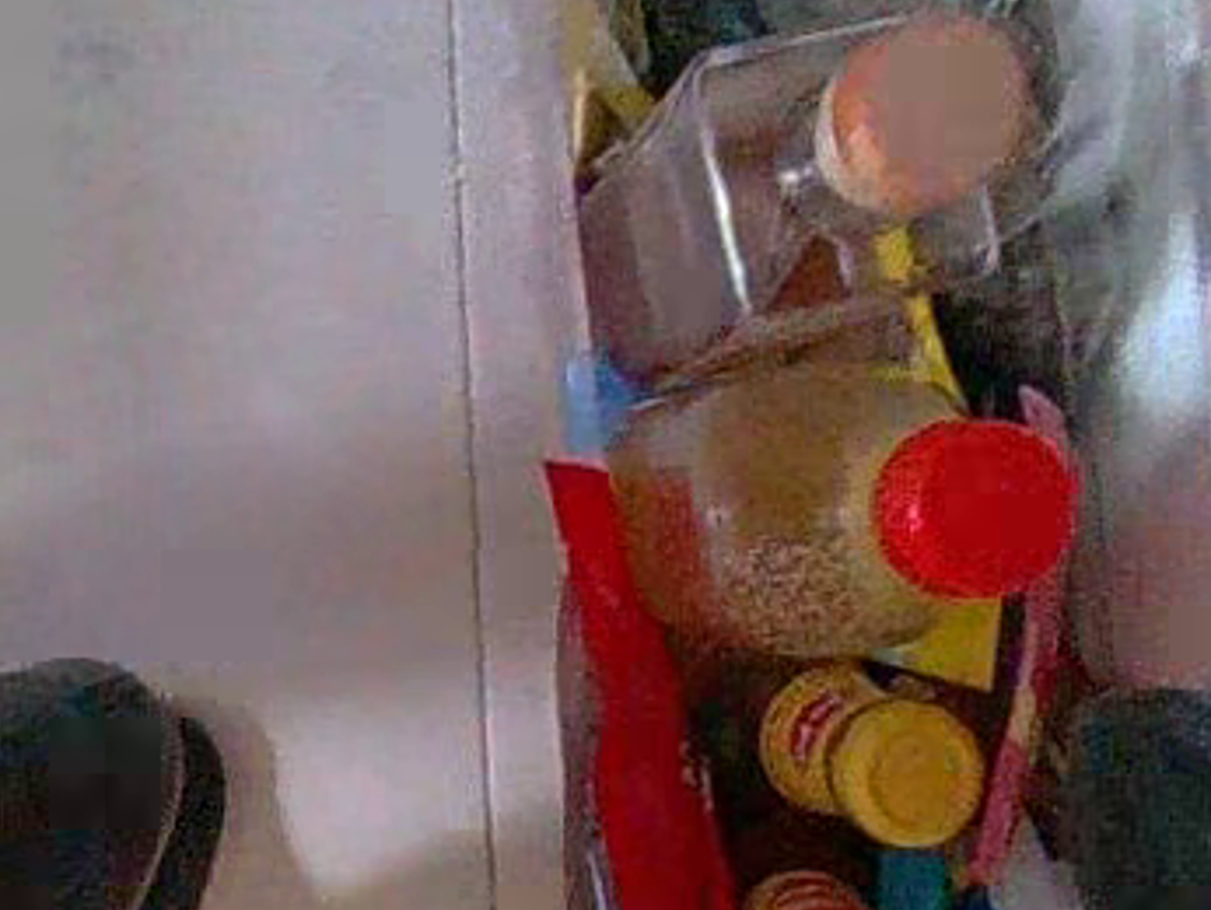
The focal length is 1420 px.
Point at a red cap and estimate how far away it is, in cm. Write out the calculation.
Position in the image: (974, 498)
Opposite edges: (876, 509), (1072, 509)
Size in the image = 1072 − 876 = 196 px
Real size ≈ 4.1 cm
Depth = focal length × real size / size in the image = 1420 × 4.1 / 196 = 29.7 cm
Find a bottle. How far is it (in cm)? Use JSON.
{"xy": [820, 498], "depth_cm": 33.2}
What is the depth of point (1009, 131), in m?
0.29
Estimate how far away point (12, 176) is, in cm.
63.5
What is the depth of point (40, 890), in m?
0.08
